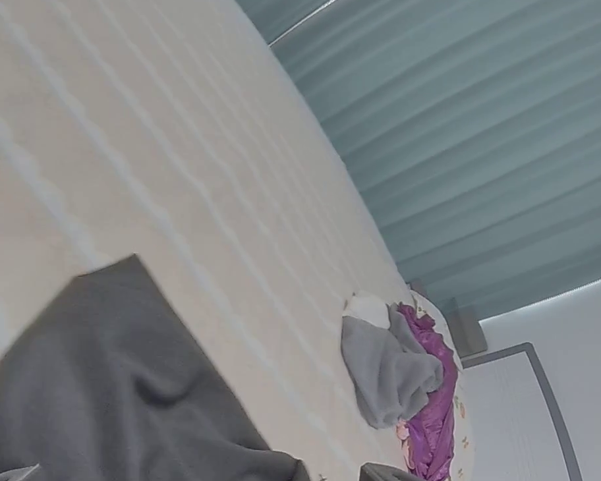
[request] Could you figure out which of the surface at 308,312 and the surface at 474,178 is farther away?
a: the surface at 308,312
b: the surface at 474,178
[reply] b
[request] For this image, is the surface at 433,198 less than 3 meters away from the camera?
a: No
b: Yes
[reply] b
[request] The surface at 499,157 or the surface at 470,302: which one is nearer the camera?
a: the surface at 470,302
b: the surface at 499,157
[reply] b
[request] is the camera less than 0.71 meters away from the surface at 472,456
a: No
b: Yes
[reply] a
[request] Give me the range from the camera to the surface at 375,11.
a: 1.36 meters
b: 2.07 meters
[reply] a
